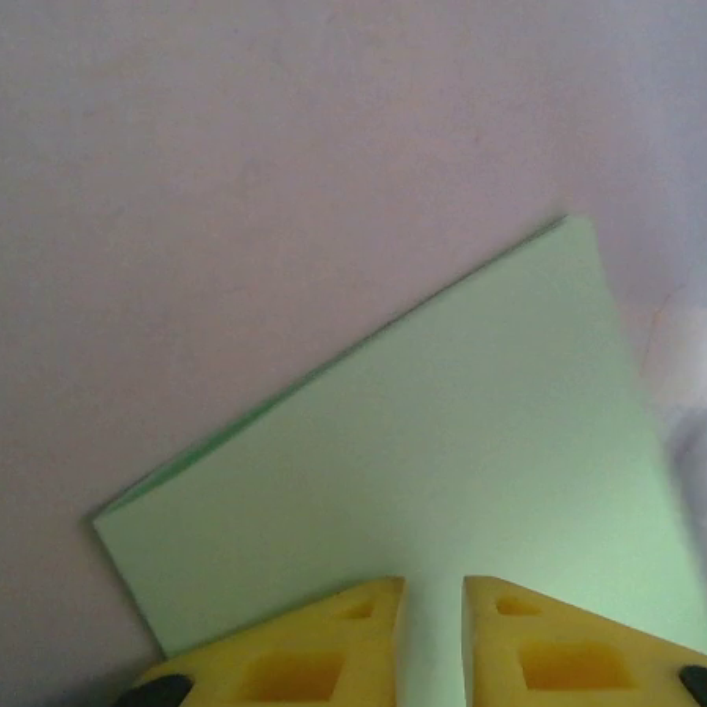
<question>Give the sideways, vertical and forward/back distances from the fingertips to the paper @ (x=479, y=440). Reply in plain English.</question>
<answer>Seen from the gripper's frame, the fingertips reach the paper by moving 8 millimeters right, 15 millimeters up and 24 millimeters forward.</answer>
